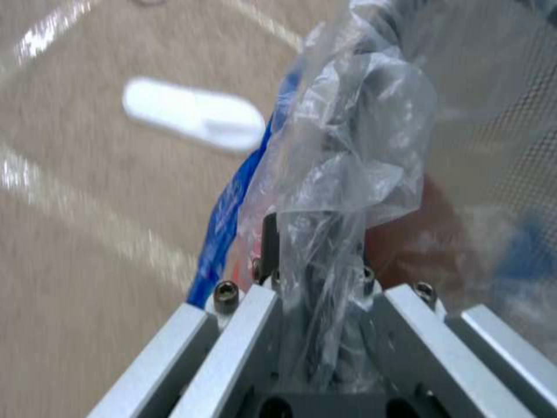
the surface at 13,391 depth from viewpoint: 13.4 inches
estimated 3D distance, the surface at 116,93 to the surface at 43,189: 7.3 inches
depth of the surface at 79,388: 14.1 inches
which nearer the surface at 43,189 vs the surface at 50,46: the surface at 43,189
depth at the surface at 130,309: 16.1 inches
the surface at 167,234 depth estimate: 18.3 inches
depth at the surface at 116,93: 21.1 inches
